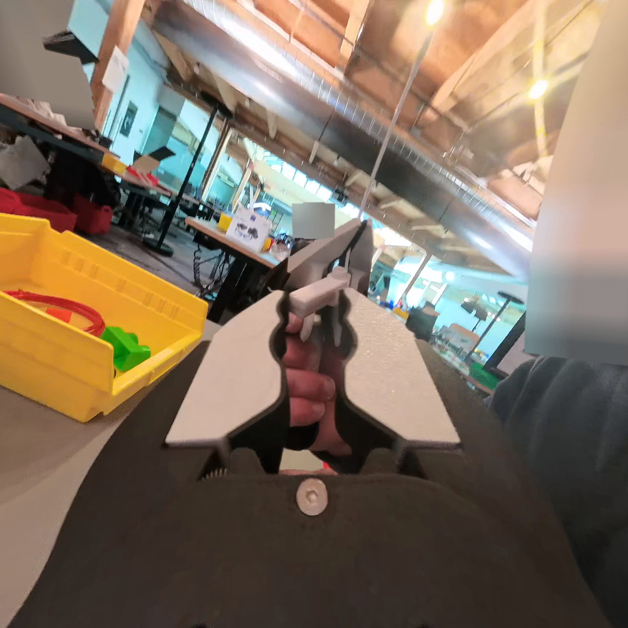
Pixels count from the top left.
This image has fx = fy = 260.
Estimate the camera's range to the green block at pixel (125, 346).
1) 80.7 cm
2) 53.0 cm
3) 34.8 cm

3

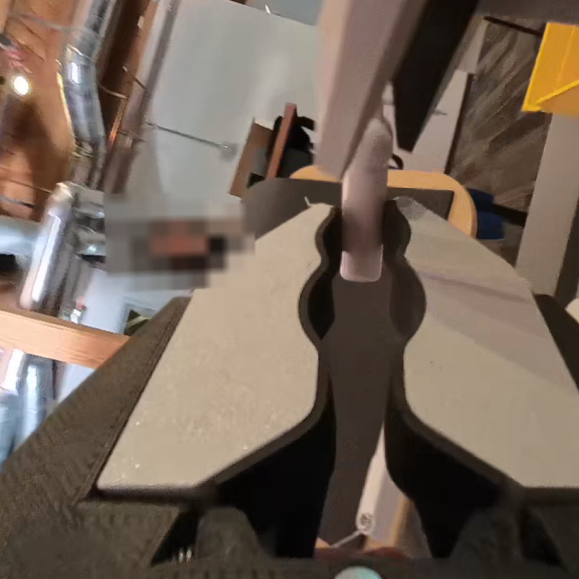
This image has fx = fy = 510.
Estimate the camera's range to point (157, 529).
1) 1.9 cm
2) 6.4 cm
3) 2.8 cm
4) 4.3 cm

2

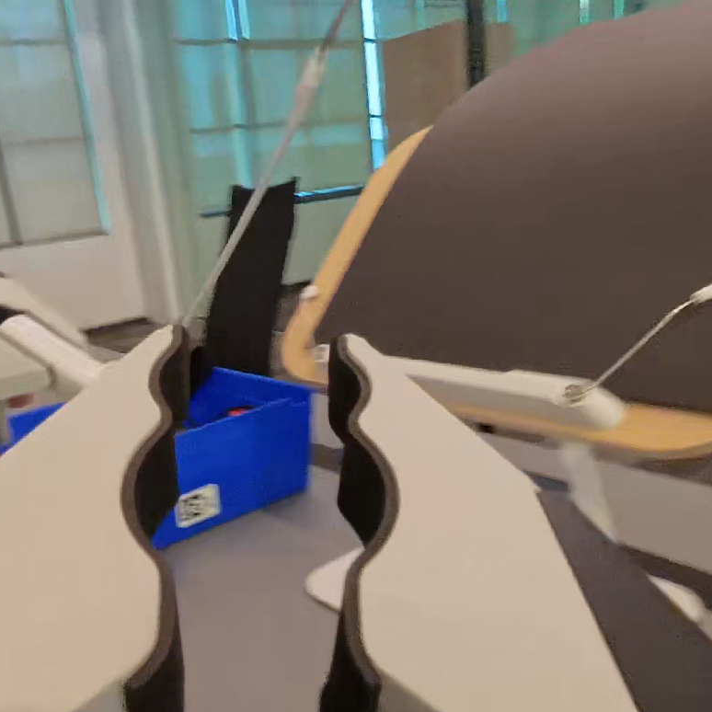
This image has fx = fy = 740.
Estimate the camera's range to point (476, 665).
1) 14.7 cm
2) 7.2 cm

2

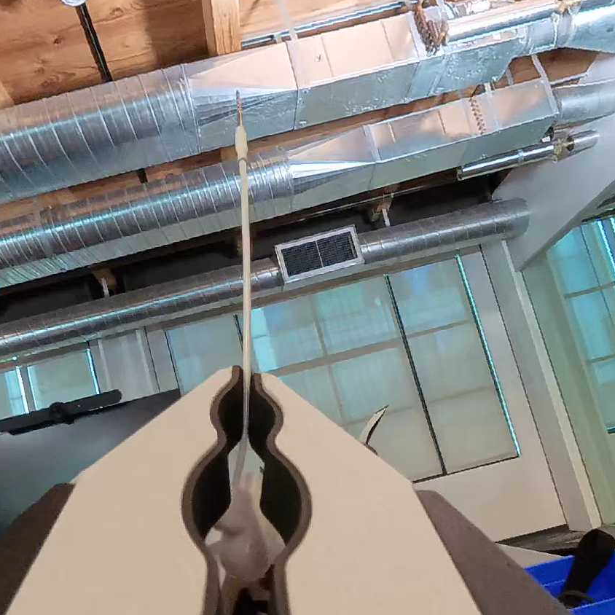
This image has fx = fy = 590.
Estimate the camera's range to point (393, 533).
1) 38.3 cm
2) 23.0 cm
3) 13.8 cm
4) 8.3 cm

4

